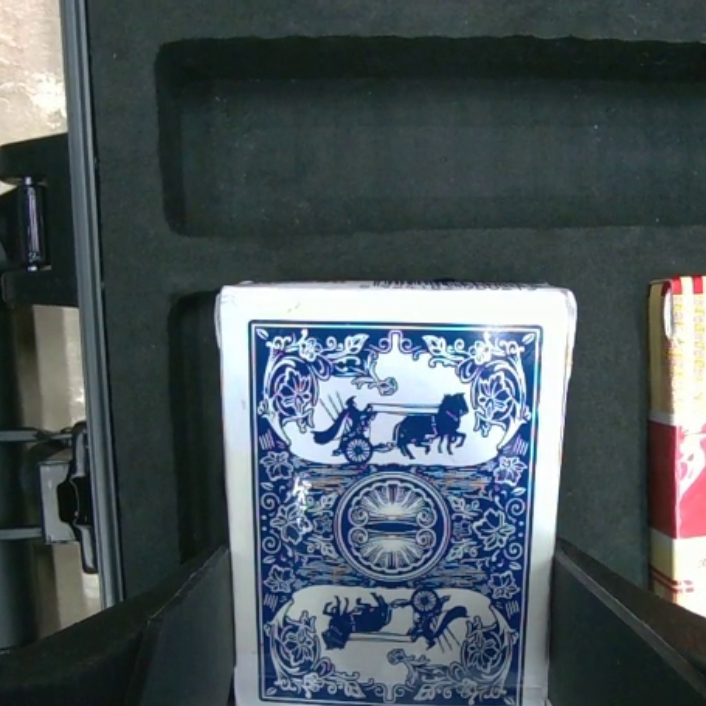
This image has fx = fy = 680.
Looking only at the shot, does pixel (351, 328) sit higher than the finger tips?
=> yes
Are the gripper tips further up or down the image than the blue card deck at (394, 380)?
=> down
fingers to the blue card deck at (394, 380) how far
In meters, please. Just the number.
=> 0.044
